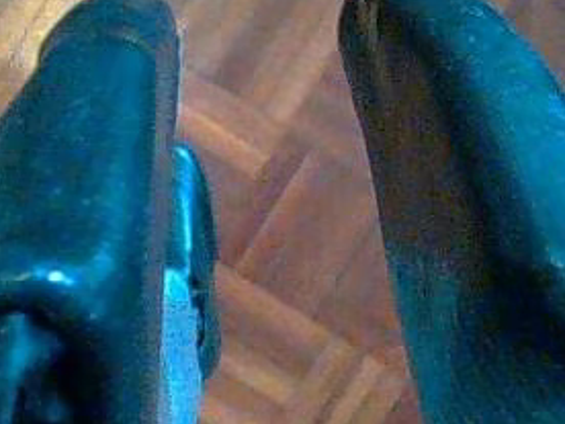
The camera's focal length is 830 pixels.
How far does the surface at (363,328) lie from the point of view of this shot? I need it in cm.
74.5
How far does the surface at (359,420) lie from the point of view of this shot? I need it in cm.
76.0
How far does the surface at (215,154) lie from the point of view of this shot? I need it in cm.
71.2
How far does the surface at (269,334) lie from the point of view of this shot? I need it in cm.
74.3
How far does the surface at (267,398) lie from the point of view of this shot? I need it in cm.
75.3
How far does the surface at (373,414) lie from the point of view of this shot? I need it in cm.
76.0
